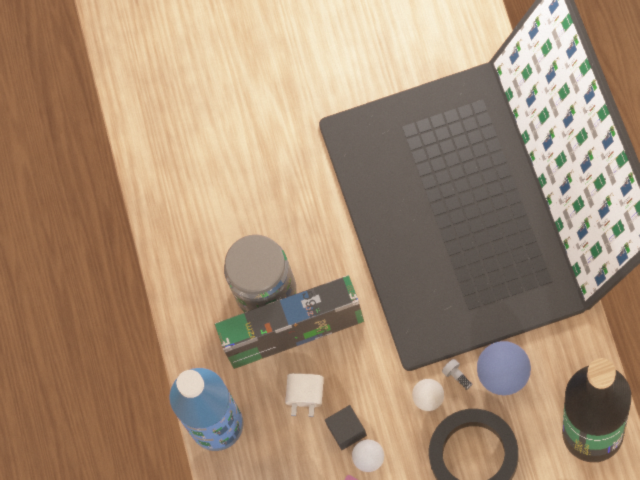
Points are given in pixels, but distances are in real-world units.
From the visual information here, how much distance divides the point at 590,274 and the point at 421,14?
43.9 cm

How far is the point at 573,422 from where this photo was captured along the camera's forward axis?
7.643 ft

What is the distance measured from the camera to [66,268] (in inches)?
129.30

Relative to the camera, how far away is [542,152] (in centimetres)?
255.7

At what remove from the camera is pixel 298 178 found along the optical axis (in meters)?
2.631

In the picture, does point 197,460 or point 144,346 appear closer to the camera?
point 197,460

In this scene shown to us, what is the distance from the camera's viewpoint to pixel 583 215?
249.1 centimetres

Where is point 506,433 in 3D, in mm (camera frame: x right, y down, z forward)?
(229, 237, 2476)

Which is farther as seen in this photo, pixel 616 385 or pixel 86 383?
pixel 86 383

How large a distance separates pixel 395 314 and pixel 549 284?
19.7 cm

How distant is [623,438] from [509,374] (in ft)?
0.527

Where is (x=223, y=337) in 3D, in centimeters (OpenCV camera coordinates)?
(-11.8, 11.9, 247.4)

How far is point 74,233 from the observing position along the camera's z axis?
10.833 feet

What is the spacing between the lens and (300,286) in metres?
2.585

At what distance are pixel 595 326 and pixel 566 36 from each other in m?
0.366

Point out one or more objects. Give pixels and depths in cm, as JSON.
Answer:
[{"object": "bolt", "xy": [456, 373], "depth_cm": 251.2}, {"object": "ball", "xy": [428, 394], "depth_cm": 248.4}]

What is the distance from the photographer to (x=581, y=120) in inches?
96.82

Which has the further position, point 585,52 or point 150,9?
point 150,9
